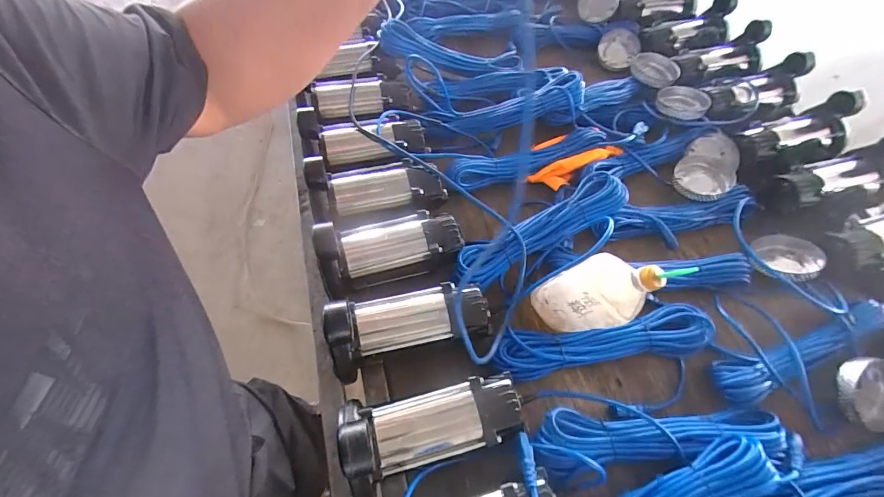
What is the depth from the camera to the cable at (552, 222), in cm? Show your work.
Opposite edges: (461, 275), (622, 182)
Physical size parallel to the image plane ≈ 32.1 cm
Apparent size = sqrt((622 - 461)^2 + (275 - 182)^2) = 186 px
Focal length ≈ 390 px
Distance from the camera = focal length * physical size / apparent size = 390 * 32.1 / 186 = 67.3 cm
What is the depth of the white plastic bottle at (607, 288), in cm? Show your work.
Opposite edges: (548, 328), (659, 266)
Physical size parallel to the image plane ≈ 18.0 cm
Apparent size = sqrt((659 - 548)^2 + (328 - 266)^2) = 127 px
Distance from the camera = focal length * physical size / apparent size = 390 * 18.0 / 127 = 55.3 cm
